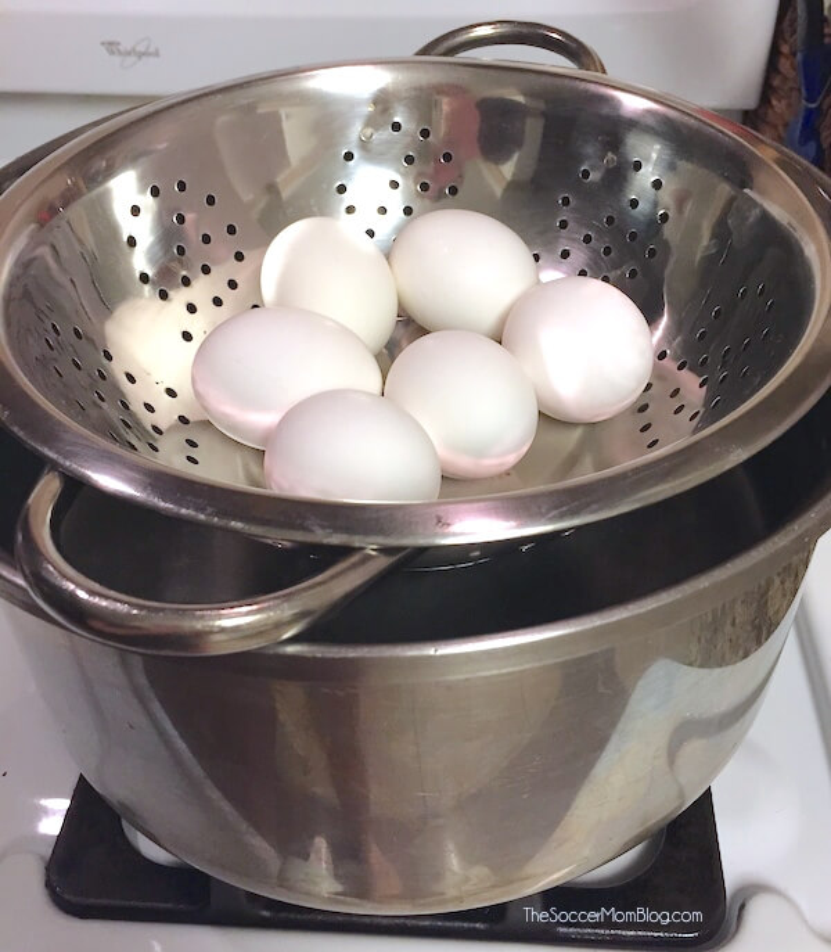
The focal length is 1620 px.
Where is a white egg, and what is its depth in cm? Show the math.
Position in the image: (274, 367)
Edge pixels: (194, 388), (364, 345)
Apparent size = sqrt((364 - 194)^2 + (388 - 345)^2) = 175 px
True size ≈ 5.2 cm
Depth = focal length * true size / apparent size = 1620 * 5.2 / 175 = 48.1 cm
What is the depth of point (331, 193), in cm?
54.4
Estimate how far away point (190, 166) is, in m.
0.518
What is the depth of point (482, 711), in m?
0.375
